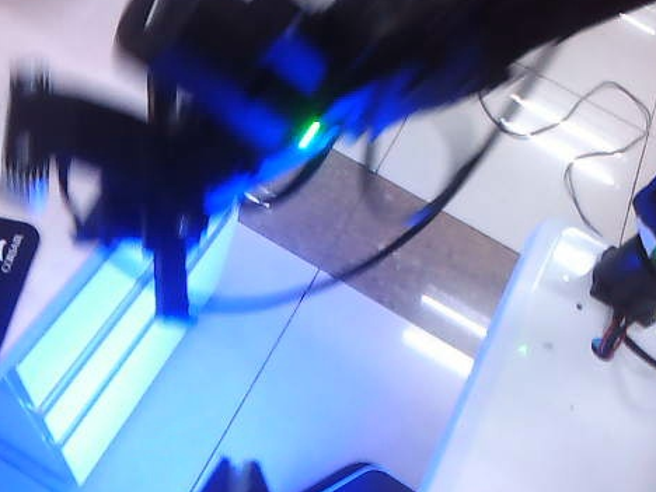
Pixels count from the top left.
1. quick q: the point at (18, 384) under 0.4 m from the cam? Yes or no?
no
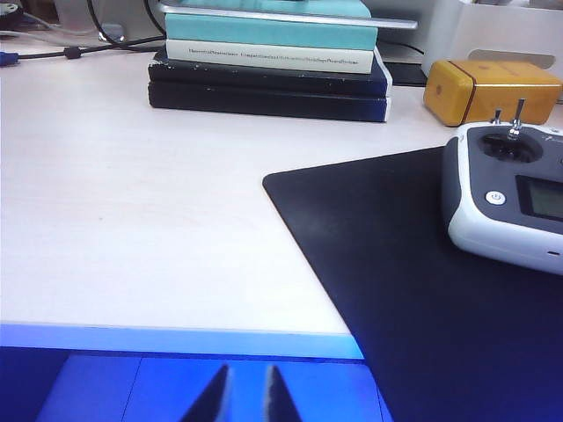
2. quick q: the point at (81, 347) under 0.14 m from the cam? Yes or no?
no
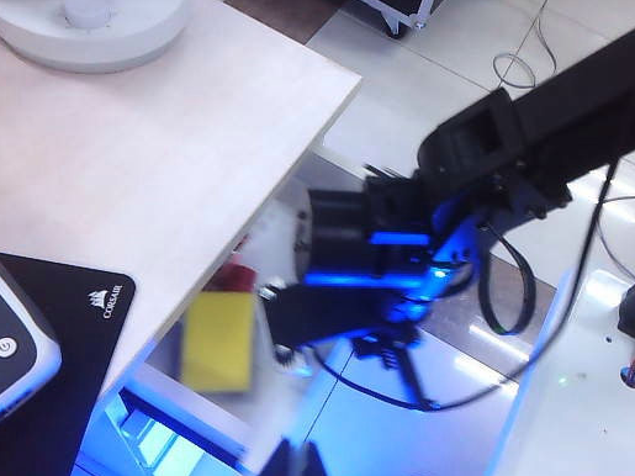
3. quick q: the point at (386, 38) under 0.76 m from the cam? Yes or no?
no
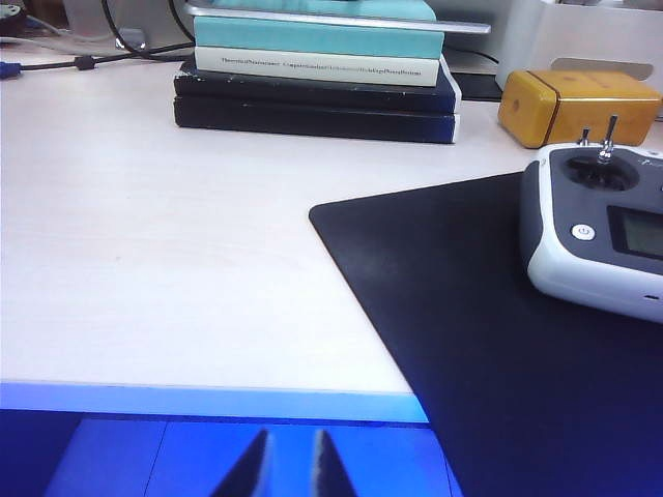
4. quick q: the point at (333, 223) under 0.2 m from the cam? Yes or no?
no
